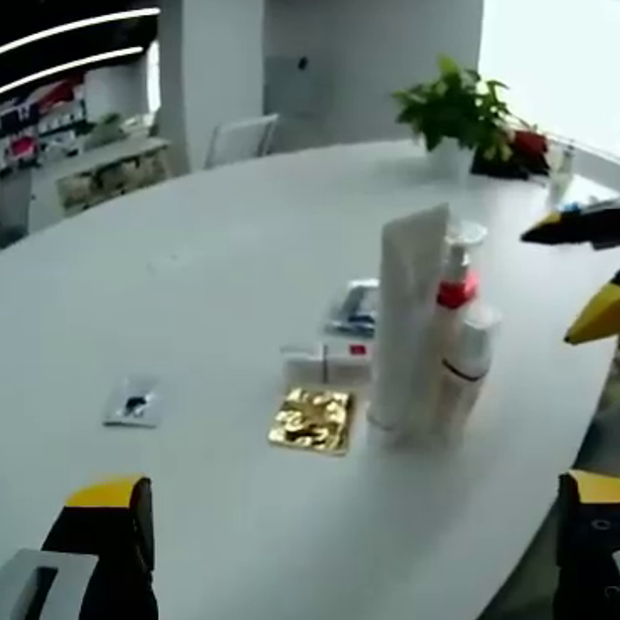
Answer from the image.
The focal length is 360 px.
Input: If the image is turned a quarter turn clockwise, does the smaller white bottle at pixel x=464, y=371 end up lower or higher than the gold foil sachet at pixel x=314, y=418?
Output: Lower
Input: If the gold foil sachet at pixel x=314, y=418 should be pushed toward the smaller white bottle at pixel x=464, y=371, do the fingers go on its right or left side in the camera image?
Output: Left
